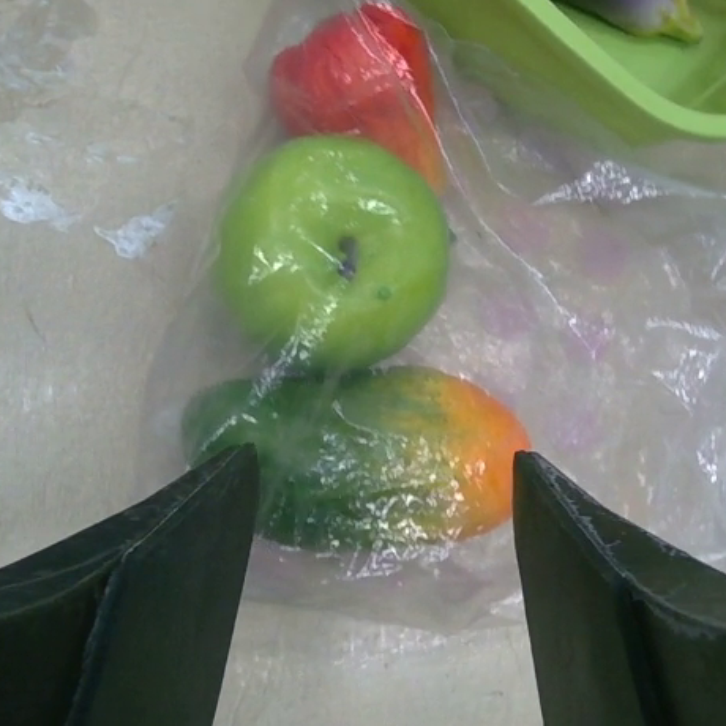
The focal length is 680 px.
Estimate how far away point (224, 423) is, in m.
0.200
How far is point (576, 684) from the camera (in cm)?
9.0
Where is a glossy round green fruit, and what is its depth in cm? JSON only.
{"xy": [332, 264], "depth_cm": 19.9}
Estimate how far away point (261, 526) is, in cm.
20.9
